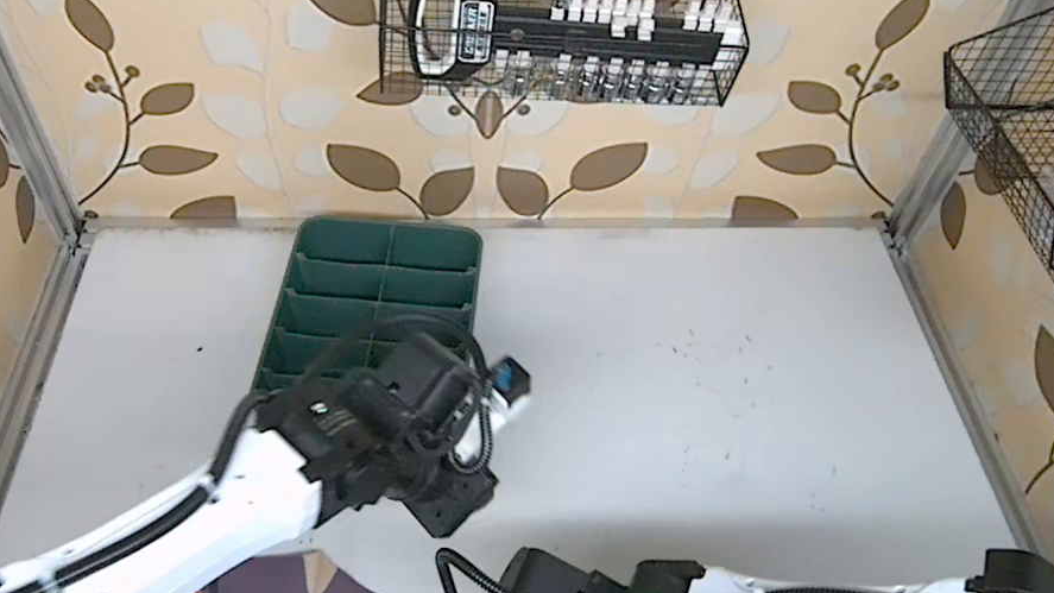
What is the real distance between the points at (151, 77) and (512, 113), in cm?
45.6
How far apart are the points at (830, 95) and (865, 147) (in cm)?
11.6
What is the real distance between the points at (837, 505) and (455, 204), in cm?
62.3
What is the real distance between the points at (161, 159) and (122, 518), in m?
0.79
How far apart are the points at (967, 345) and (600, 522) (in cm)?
58.6
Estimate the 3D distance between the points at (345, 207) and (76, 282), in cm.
37.7
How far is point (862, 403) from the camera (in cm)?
104.0
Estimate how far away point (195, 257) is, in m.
1.22
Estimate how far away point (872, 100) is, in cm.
109.8
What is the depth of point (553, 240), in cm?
124.3
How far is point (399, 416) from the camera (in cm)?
59.8
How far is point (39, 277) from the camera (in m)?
1.23
